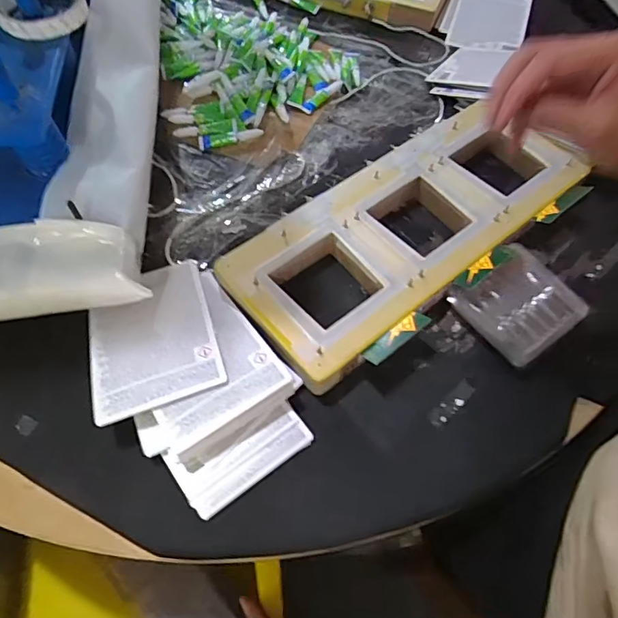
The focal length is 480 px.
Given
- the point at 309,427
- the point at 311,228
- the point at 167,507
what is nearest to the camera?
the point at 167,507

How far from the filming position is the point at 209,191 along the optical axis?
0.584 metres

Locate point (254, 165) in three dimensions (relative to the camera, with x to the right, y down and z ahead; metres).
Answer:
(-0.068, -0.180, 0.607)

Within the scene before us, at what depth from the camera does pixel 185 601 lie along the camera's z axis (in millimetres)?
543

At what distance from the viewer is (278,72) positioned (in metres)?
0.650

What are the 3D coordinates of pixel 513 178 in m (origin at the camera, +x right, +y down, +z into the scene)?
(0.247, -0.157, 0.583)

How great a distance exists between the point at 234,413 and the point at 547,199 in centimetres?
40.8

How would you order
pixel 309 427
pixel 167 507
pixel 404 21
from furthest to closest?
pixel 404 21
pixel 309 427
pixel 167 507

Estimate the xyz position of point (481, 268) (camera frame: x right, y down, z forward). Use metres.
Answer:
(0.175, -0.041, 0.493)

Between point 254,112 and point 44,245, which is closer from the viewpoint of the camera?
point 44,245

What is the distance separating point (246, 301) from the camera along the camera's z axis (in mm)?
469

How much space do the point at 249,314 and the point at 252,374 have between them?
0.218ft

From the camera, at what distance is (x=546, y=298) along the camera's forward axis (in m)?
0.497

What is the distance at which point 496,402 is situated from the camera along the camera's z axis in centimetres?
46.6

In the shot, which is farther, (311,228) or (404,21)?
(404,21)

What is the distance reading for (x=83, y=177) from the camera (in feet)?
1.584

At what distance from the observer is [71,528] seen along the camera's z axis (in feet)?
1.336

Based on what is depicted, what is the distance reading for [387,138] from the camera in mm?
643

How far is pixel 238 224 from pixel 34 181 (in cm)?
21.0

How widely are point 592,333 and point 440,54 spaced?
0.486 meters

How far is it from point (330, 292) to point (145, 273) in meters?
0.198

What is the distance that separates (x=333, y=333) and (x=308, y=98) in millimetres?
390

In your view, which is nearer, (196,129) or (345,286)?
(345,286)
